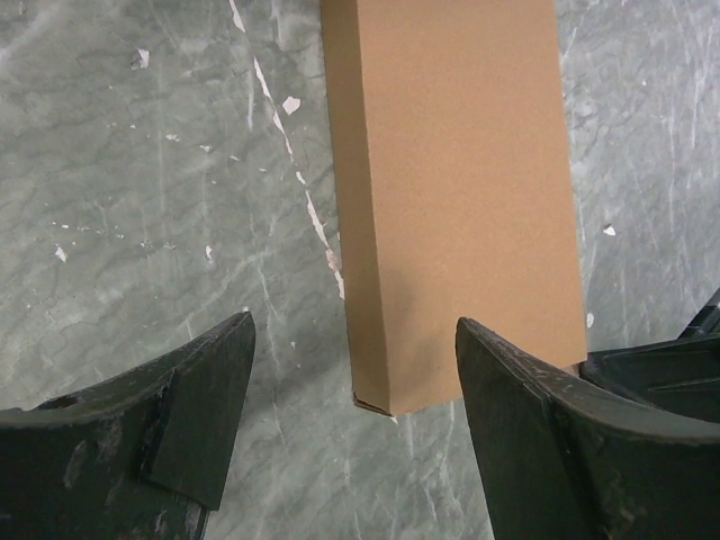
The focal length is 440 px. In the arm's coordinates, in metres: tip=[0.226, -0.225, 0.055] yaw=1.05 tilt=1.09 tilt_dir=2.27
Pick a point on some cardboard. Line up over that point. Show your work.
Cardboard: at (456, 213)
Going straight down, the gripper lands at: (305, 327)
Offset right in the picture ~ 0.054 m
Offset up in the picture ~ 0.050 m
Picture right, in the arm's axes = (cos(yaw), sin(yaw)) = (cos(1.05), sin(1.05)) = (0.498, 0.867)
Picture up, in the arm's axes = (-sin(yaw), cos(yaw)) = (-0.867, 0.498)
Move = offset right * picture right + offset up * picture up = 0.054 * (0.498, 0.867) + 0.050 * (-0.867, 0.498) = (-0.016, 0.072) m
Target = tip + move = (0.226, -0.225) + (-0.016, 0.072) = (0.210, -0.153) m
Length of the move = sqrt((-0.016)**2 + 0.072**2) = 0.074 m
Lined up before moving (within 0.02 m)? 0.074 >= 0.02, so no
